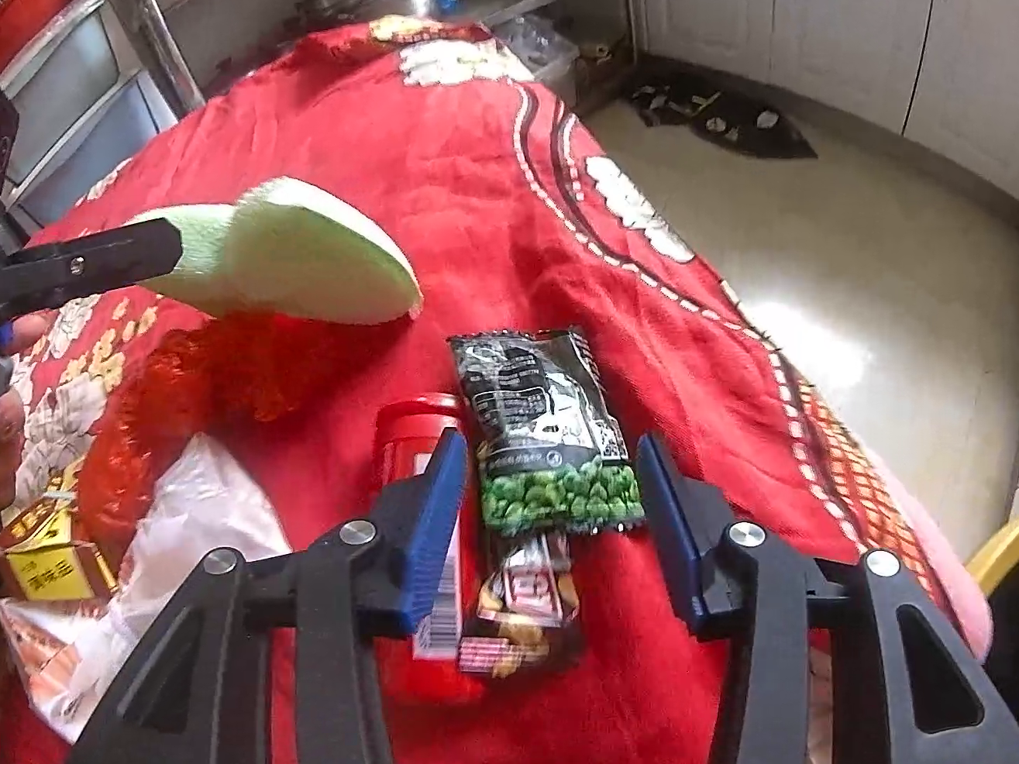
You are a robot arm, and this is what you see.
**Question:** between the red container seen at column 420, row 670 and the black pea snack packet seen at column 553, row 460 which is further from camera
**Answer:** The black pea snack packet

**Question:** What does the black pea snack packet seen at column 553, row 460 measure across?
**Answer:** 0.040 m

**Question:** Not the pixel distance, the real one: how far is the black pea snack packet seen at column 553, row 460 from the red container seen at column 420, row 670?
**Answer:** 0.068 m

